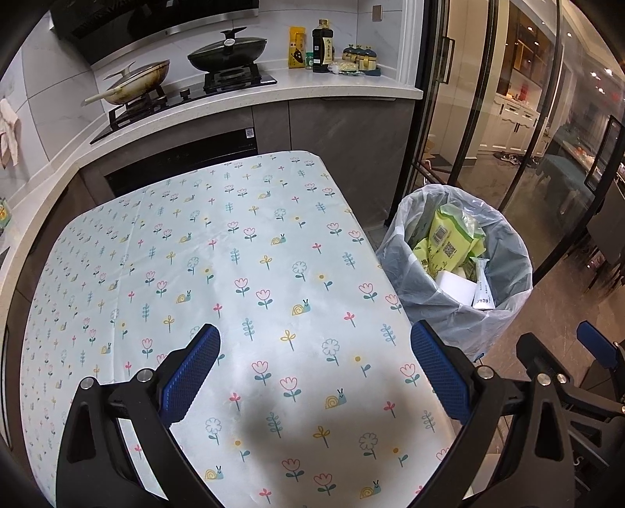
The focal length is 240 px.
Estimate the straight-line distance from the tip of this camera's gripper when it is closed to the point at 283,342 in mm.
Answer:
104

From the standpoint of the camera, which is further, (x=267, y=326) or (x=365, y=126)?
(x=365, y=126)

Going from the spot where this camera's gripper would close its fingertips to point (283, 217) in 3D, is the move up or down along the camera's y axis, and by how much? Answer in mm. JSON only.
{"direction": "up", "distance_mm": 84}

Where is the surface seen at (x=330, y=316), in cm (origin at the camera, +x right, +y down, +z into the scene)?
(1.7, 6.3, 23.3)

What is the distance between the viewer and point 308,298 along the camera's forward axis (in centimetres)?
24.7

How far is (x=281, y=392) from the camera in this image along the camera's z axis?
0.186 metres

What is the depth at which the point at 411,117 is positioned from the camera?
0.806 m

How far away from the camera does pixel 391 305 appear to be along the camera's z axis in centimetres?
23.9

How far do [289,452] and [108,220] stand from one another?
1.643 feet

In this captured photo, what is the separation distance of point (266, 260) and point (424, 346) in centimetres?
21.5

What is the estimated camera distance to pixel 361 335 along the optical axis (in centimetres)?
22.0

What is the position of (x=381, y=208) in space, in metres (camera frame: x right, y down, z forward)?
(0.352, -0.235, 1.190)

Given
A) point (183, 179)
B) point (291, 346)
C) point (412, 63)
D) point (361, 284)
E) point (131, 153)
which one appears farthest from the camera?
point (412, 63)

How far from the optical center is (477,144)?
176.5cm

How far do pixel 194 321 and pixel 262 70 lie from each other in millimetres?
1241

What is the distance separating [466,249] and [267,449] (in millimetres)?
376

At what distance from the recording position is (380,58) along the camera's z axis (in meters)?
0.811

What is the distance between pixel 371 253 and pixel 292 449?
22.9 centimetres

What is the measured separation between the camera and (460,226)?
0.332m

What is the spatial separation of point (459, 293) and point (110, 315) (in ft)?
1.655

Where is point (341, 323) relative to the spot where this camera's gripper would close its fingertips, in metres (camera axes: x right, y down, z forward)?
(0.028, 0.034, 0.098)

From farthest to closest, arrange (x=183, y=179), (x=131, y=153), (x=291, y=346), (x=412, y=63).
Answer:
(x=412, y=63) → (x=131, y=153) → (x=183, y=179) → (x=291, y=346)

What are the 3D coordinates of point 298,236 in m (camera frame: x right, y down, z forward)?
(-0.019, -0.022, 0.303)

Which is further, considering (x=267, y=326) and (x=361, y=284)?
(x=361, y=284)

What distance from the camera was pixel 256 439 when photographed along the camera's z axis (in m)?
0.158

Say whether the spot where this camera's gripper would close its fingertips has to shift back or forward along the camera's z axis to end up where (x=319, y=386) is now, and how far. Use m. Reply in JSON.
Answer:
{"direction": "forward", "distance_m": 0.059}

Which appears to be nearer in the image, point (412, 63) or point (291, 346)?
point (291, 346)
